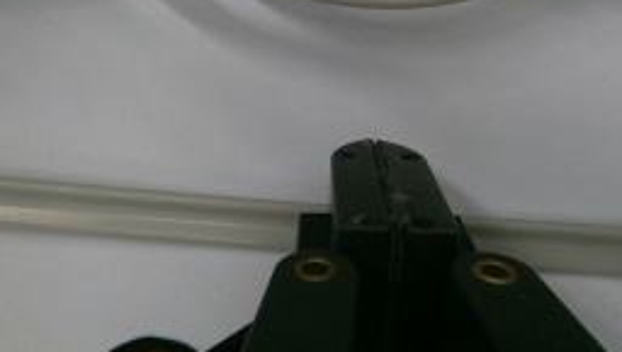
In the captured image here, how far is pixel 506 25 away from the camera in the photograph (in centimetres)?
14.1

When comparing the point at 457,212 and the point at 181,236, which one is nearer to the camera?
the point at 181,236

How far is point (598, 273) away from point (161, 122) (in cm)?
10.1

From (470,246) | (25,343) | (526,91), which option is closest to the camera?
(470,246)

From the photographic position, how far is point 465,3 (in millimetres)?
144

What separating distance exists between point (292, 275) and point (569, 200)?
0.278 feet

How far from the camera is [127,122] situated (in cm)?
13.1

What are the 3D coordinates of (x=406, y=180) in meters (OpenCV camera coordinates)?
(0.016, 0.001, 0.086)

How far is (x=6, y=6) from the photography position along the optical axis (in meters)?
0.144

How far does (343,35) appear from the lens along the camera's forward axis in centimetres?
14.1

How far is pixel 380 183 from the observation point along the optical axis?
8.5 centimetres

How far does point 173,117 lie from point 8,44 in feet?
0.169

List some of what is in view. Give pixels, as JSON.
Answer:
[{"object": "hanger", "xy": [52, 207]}]

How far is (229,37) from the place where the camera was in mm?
141

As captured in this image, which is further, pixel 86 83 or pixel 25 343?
pixel 86 83

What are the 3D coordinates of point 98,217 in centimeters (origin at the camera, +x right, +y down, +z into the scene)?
(-3.9, 0.8, 9.9)

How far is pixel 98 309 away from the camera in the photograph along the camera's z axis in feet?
0.316

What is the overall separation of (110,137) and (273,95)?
0.041m
